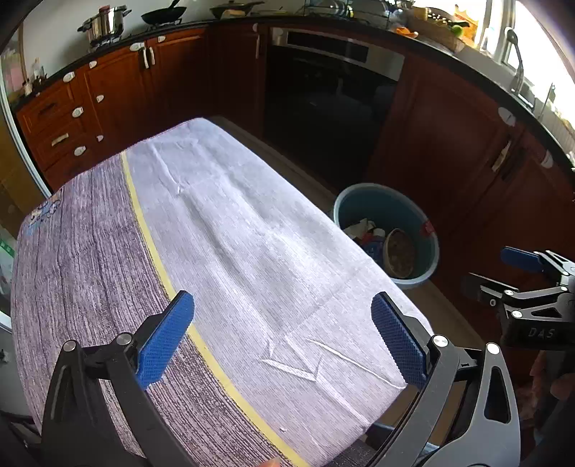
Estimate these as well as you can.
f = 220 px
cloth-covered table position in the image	(252, 252)
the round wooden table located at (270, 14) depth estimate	no round wooden table in this image
